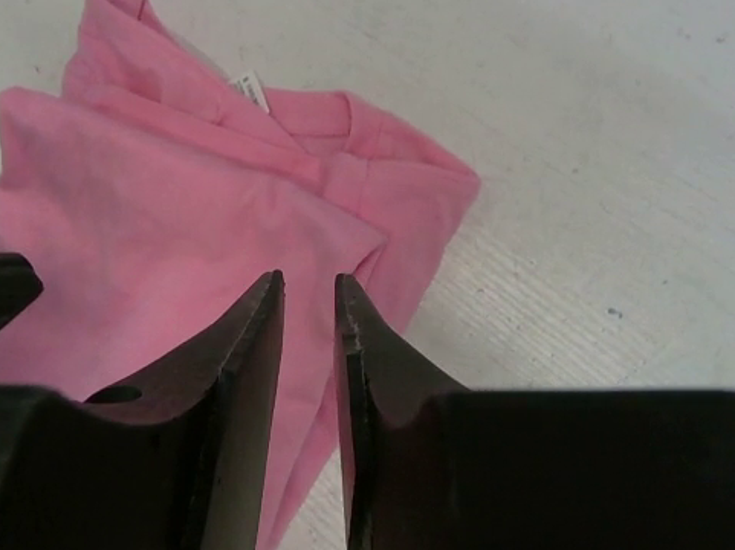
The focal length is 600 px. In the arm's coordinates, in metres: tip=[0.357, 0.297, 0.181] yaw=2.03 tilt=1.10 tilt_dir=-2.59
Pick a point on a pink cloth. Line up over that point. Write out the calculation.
Pink cloth: pixel (150, 191)
Spot straight below the gripper: (374, 320)
Error right in the image ≈ -0.107 m
Error up in the image ≈ 0.061 m
Image right, in the arm's axes = (cos(yaw), sin(yaw)) = (cos(2.03), sin(2.03)) = (-0.443, 0.896)
Image up, in the arm's axes = (-sin(yaw), cos(yaw)) = (-0.896, -0.443)
Move = error right × image right + error up × image up = -0.107 × (-0.443, 0.896) + 0.061 × (-0.896, -0.443) = (-0.007, -0.123) m
New position = tip + move = (0.357, 0.297) + (-0.007, -0.123) = (0.350, 0.174) m
Length of the move = √((-0.007)² + (-0.123)²) = 0.123 m
Already lined up (within 0.02 m)? 0.123 ≥ 0.02, so no
